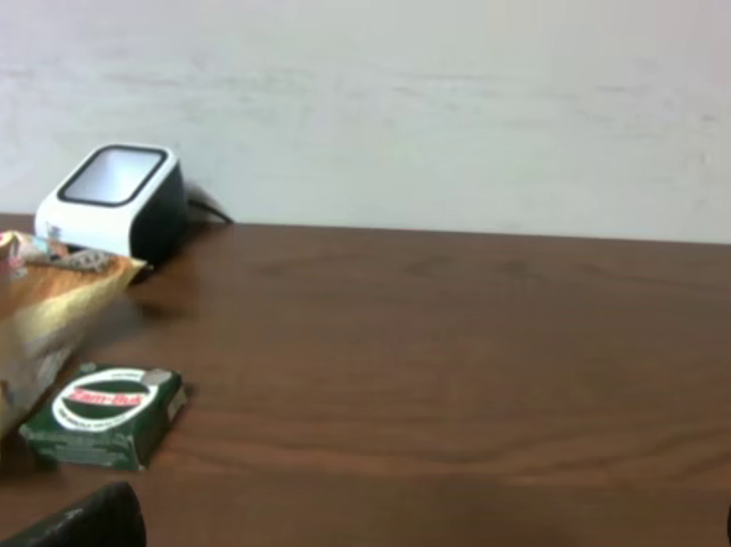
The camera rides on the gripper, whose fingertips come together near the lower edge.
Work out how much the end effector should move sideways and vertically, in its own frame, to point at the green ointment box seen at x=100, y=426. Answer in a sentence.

It's 17.6 cm to the left and 11.2 cm down.

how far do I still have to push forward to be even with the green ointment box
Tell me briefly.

About 18.6 cm along the axis.

